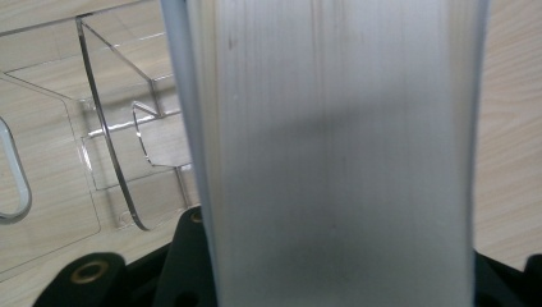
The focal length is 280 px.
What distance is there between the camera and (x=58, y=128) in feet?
0.94

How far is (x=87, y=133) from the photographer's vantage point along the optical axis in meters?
0.29

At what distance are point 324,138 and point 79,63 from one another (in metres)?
0.33

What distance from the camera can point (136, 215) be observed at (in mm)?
171

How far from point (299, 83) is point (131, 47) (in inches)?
11.89

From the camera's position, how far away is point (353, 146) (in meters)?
0.06

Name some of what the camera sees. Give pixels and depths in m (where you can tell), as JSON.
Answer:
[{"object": "clear plastic stand", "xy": [120, 159]}, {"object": "book", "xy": [339, 154], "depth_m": 0.056}]

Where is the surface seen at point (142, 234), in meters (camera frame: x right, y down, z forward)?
(-0.134, 0.084, 0.288)

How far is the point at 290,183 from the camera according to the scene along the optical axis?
57mm

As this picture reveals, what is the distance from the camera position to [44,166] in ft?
0.93

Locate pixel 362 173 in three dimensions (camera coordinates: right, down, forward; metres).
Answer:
(0.018, 0.004, 0.056)

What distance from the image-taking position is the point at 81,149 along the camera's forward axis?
28.6 centimetres

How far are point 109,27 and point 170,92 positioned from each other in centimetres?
11.3

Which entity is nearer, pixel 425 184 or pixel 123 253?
pixel 425 184

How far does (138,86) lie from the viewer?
29.3 centimetres

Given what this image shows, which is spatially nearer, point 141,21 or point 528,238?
point 141,21

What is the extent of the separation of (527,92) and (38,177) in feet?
1.81

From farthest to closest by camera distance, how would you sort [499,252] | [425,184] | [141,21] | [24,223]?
[499,252]
[24,223]
[141,21]
[425,184]
